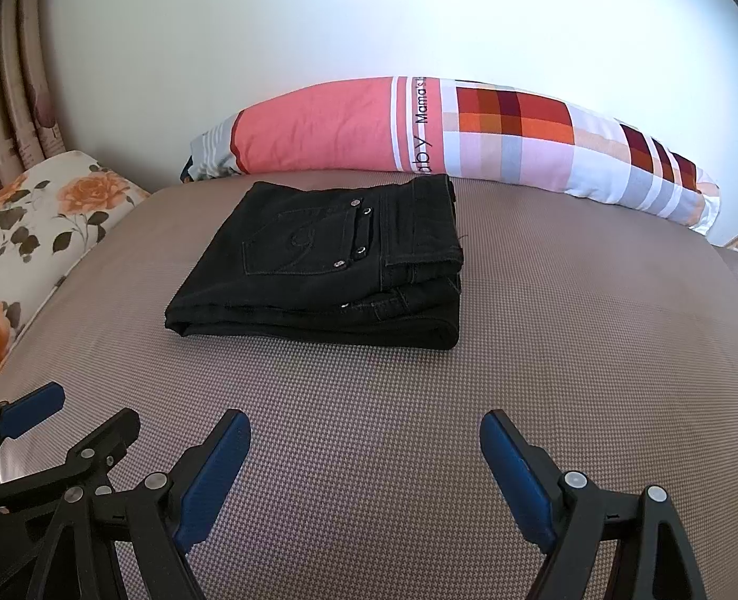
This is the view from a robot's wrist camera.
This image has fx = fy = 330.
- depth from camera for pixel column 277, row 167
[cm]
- 52.7 cm.
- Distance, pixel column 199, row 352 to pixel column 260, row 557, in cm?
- 17.8 cm.
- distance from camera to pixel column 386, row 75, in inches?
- 17.6 in.
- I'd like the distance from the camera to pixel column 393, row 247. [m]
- 0.266 m.
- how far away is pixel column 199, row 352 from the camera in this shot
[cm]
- 25.4 cm.
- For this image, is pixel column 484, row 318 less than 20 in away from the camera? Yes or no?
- Yes.
